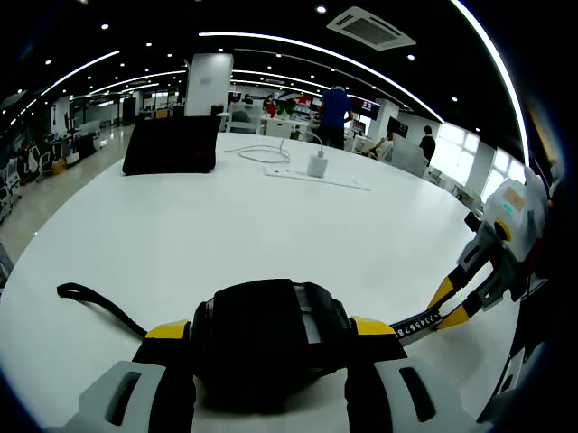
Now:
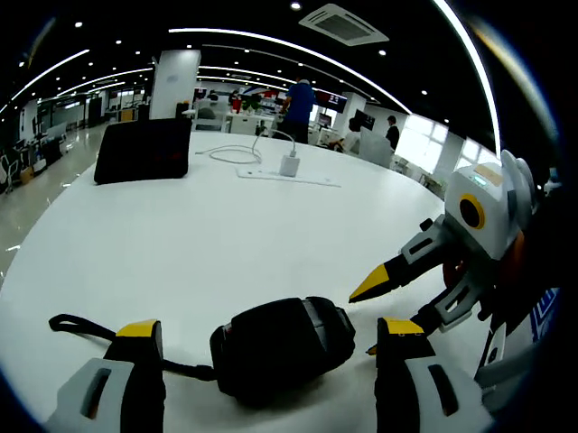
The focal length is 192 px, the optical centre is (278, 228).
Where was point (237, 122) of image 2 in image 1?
[271, 126]
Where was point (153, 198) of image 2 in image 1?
[177, 189]
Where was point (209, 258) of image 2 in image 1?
[221, 247]
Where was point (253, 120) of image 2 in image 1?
[287, 125]
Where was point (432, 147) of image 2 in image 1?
[464, 158]
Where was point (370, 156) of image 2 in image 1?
[403, 165]
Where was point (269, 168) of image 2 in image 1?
[297, 168]
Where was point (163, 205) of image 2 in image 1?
[185, 196]
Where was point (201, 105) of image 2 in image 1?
[236, 109]
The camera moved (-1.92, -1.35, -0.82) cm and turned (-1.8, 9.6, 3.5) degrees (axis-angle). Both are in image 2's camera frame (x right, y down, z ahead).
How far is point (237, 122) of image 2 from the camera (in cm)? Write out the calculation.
Same point in image 1: (271, 126)
Lens distortion: too large to triangulate
Estimated depth ≈ 281.4 cm
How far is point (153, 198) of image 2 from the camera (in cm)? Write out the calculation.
Same point in image 1: (177, 189)
Lens distortion: too large to triangulate
Estimated depth ≈ 27.5 cm
